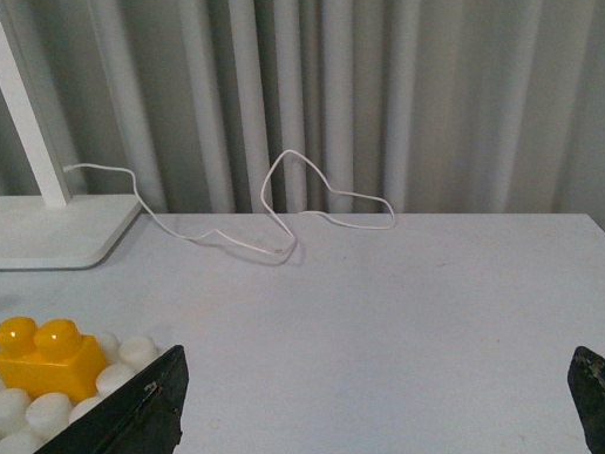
Operator: Could you estimate how far pixel (81, 124) is from the camera? Reply in plain English.
Robot: 630 mm, roughly.
Operator: Quick one: depth of pixel (149, 78)? Reply in plain English.
Robot: Maybe 590 mm.
Operator: Determine whether pixel (212, 170) is positioned at a distance of less than 1000 mm from the camera. True or false?
Robot: True.
Operator: Can you tell how far pixel (330, 384) is from the camera? Reply in plain English.
Robot: That's 347 mm.
